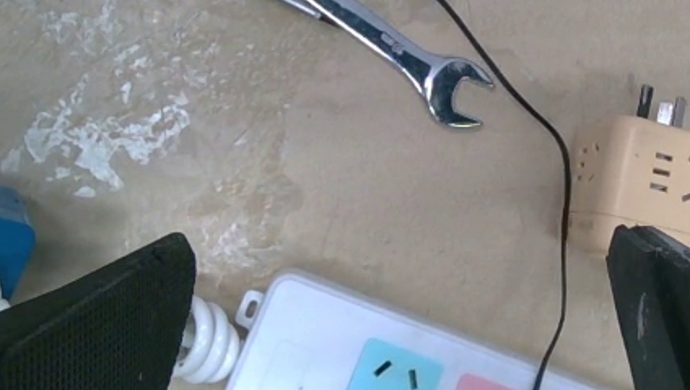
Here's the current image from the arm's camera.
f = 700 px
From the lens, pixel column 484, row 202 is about 32.4 cm away.
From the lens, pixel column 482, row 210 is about 32.4 cm away.
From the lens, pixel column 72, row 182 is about 31.9 cm away.
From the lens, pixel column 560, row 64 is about 32.6 cm away.
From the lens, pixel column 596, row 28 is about 32.7 cm away.
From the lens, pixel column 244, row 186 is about 32.1 cm away.
